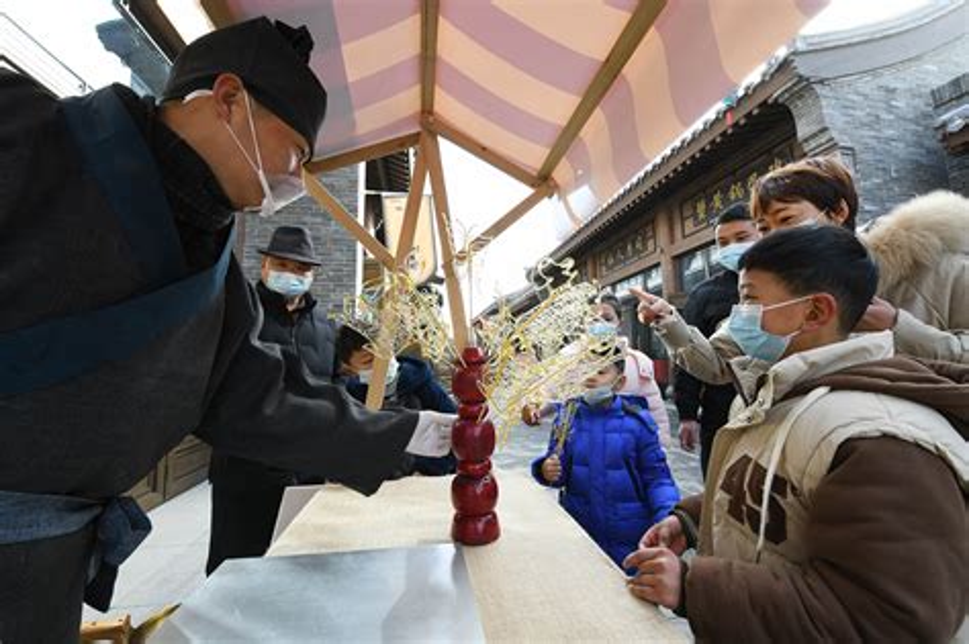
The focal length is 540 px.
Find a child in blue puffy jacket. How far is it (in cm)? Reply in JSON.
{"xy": [608, 465], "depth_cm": 149.3}
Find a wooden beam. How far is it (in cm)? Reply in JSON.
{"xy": [397, 264], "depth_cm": 139.5}
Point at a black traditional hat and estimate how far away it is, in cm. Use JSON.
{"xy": [258, 70], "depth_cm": 88.1}
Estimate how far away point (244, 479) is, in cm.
154.2
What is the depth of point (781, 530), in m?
0.744
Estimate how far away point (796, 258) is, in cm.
84.7
